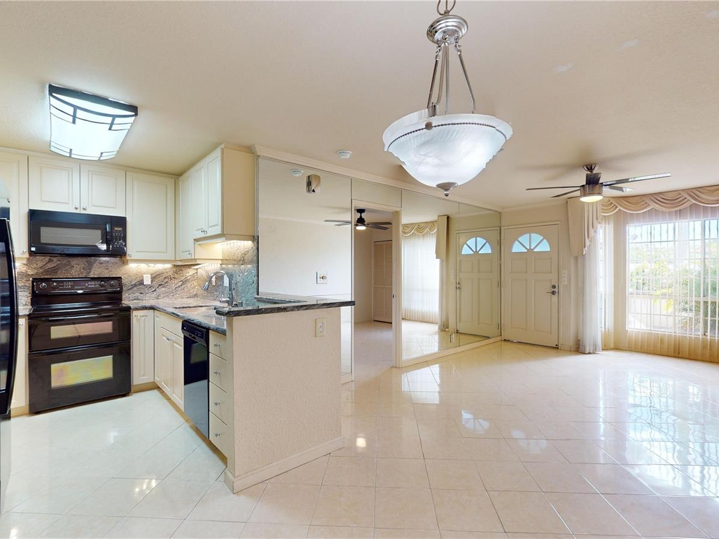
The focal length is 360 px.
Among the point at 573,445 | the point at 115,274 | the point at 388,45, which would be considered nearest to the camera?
the point at 388,45

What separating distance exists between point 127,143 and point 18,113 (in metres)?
0.69

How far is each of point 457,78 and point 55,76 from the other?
2.29m

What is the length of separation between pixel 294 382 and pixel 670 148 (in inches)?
151

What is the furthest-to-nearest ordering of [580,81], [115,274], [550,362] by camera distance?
1. [550,362]
2. [115,274]
3. [580,81]

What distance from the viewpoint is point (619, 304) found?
217 inches

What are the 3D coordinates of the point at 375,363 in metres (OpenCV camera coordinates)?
(0.21, 1.26, 4.79)

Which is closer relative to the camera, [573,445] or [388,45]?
[388,45]

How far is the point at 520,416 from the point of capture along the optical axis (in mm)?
3073

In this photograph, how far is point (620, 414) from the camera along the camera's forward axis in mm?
3089

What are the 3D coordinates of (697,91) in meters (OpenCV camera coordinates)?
(2.10, -1.10, 2.17)

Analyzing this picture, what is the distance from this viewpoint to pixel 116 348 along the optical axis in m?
3.42

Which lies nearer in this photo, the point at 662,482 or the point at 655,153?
the point at 662,482

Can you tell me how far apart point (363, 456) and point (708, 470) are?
2198 mm

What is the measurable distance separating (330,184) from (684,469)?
11.8 feet

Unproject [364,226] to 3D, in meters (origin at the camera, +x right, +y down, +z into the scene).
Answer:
(0.08, -0.66, 5.45)

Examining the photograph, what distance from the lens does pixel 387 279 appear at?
7.96m

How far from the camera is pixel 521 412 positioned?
315 centimetres

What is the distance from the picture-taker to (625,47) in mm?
1757

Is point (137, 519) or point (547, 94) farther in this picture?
point (547, 94)

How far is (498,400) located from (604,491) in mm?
1434

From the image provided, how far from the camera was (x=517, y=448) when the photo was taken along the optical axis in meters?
2.53

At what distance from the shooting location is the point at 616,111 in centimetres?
247
